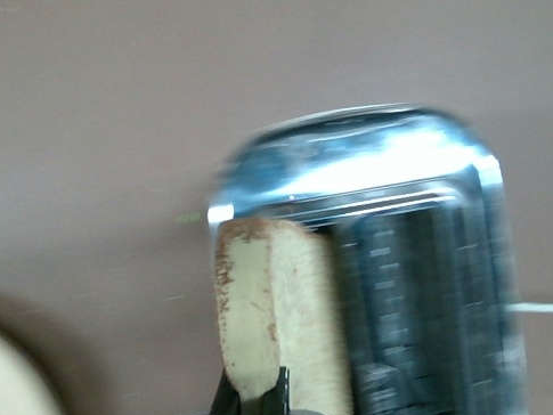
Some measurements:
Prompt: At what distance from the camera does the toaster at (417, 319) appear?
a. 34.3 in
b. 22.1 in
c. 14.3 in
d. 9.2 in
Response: d

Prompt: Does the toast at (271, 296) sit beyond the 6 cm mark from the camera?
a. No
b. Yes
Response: b

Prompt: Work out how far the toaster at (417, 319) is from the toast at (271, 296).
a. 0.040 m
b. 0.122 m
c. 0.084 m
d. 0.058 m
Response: b

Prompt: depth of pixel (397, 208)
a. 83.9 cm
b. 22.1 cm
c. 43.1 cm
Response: b

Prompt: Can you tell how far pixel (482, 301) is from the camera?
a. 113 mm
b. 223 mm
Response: b

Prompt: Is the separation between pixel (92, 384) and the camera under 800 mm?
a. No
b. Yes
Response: b

